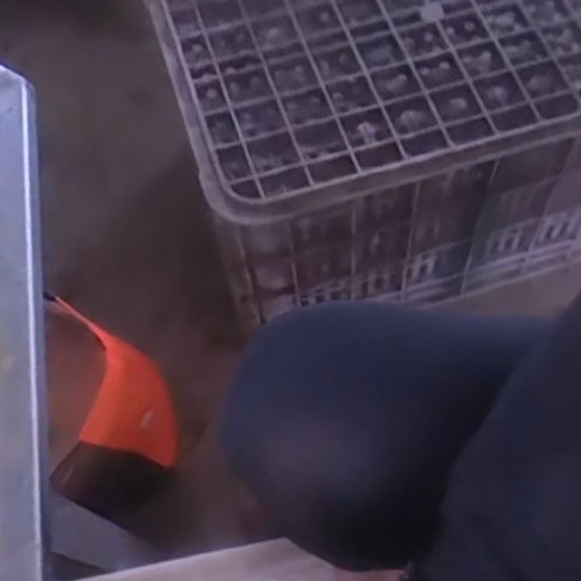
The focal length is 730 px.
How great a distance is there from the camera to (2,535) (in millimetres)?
332

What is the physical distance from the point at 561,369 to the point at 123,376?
0.392 metres

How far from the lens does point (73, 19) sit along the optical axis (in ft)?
3.821

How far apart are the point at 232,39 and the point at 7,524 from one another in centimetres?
55.6

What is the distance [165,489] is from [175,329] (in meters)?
0.202

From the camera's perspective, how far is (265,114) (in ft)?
2.314

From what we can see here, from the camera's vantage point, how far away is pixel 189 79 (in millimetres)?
715

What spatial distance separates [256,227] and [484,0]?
1.267 ft

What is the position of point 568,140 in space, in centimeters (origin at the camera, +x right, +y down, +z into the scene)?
(27.1, -14.7, 70.1)

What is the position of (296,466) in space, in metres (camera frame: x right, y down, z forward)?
(0.003, 0.087, 0.358)

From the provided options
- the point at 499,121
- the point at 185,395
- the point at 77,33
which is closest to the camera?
the point at 499,121

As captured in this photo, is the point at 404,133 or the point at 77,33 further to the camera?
the point at 77,33

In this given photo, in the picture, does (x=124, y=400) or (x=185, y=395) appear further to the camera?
(x=185, y=395)

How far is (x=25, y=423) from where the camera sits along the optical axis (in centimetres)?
35.6

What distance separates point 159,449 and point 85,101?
2.275 feet

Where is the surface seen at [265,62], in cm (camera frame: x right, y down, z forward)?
(-2.3, -22.6, 73.9)

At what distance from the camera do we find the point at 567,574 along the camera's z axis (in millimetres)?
270

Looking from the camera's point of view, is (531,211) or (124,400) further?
(531,211)

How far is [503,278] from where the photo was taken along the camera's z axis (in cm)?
94.4

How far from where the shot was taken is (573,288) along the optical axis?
3.268 ft

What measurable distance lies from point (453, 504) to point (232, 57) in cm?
57.5

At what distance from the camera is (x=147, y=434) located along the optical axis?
0.719 m

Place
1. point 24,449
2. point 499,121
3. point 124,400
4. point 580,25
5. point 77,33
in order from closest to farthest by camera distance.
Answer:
point 24,449
point 124,400
point 499,121
point 580,25
point 77,33
